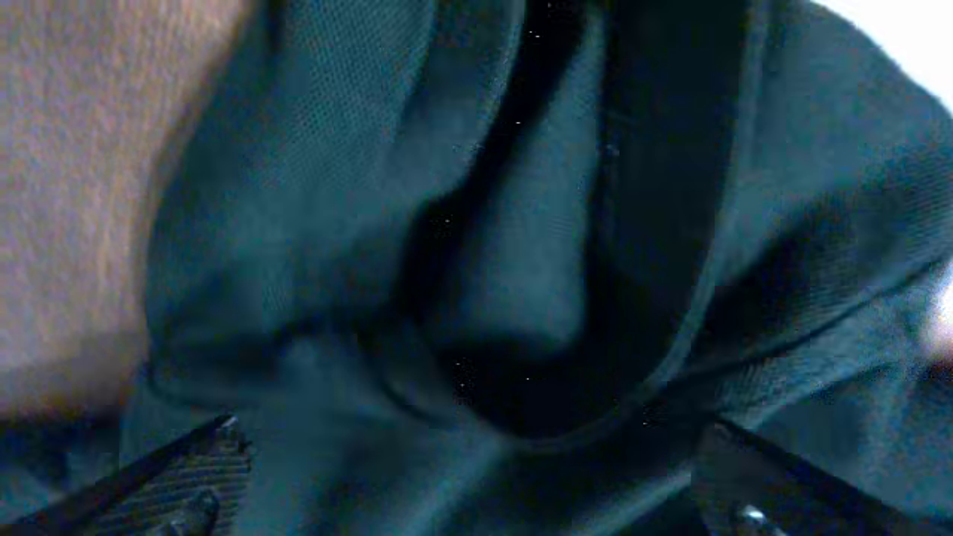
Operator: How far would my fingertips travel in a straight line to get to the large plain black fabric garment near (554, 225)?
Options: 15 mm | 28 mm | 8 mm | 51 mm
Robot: 51 mm
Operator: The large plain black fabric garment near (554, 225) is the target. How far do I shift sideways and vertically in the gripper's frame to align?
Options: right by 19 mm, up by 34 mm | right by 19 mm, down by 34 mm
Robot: right by 19 mm, up by 34 mm
